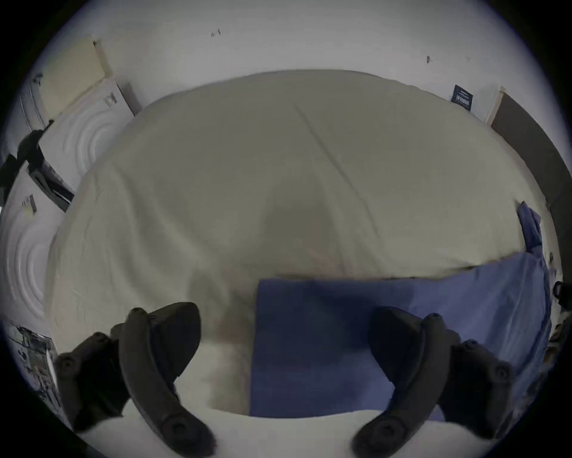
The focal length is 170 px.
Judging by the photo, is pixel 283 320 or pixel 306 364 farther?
pixel 283 320

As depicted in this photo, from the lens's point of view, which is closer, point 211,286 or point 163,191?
point 211,286

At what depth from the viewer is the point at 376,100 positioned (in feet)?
0.874

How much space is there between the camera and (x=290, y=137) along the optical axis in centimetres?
18.9

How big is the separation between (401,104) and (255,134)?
36.2 centimetres

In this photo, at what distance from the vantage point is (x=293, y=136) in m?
0.190

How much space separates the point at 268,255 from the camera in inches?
4.75

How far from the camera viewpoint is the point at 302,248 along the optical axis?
4.77 inches

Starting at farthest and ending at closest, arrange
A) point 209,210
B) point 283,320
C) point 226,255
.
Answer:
point 209,210, point 226,255, point 283,320

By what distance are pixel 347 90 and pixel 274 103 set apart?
0.196 metres

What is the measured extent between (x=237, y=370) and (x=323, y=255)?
0.334ft

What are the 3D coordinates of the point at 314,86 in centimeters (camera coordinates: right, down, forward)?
(6.9, -36.0, 32.0)

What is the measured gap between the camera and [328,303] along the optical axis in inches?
3.82

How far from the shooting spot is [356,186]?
0.144 meters

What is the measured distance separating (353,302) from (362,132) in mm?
211

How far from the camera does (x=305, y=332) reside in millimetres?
86

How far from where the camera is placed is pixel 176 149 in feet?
0.693

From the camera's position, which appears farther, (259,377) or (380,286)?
(380,286)

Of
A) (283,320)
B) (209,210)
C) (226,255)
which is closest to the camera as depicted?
(283,320)

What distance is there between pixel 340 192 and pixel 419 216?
7.9 centimetres

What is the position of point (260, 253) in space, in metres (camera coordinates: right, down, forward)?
(-0.019, 0.018, 0.121)

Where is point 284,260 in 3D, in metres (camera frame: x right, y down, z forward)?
(-0.001, 0.021, 0.118)

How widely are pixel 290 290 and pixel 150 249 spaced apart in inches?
5.49
